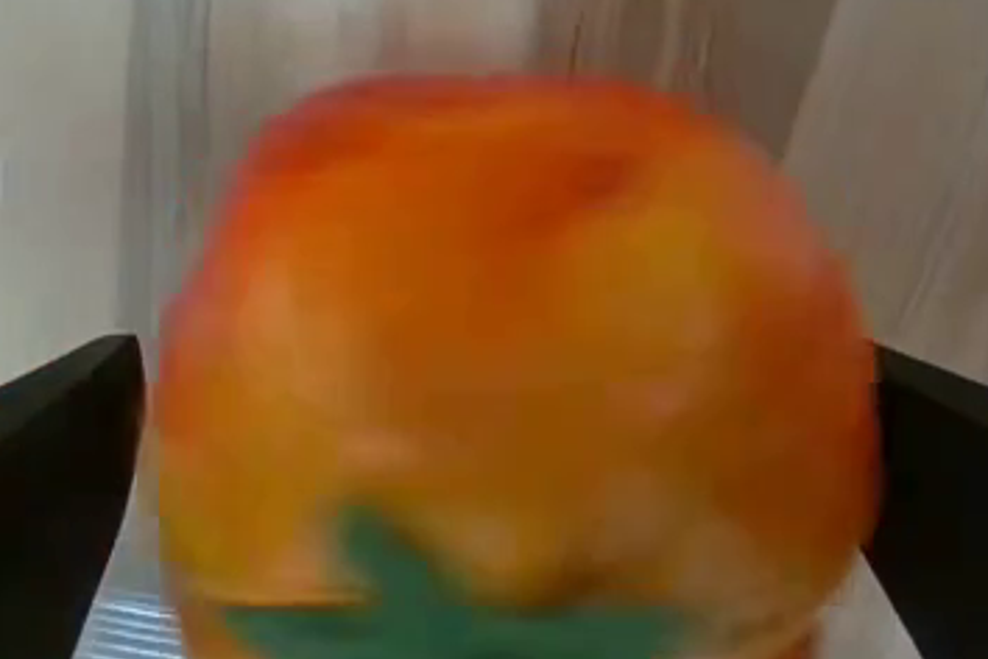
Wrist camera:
| claw tip to the orange tomato @ 517,386 distance | 0.04 meters |
